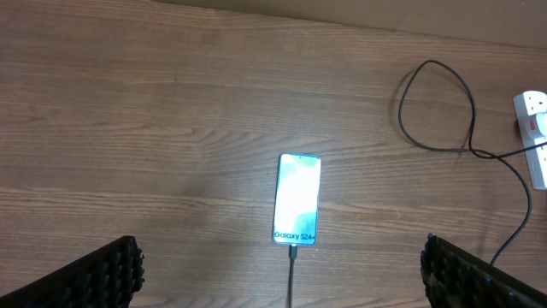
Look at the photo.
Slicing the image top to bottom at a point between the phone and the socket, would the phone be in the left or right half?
Left.
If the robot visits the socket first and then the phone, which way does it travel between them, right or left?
Left.
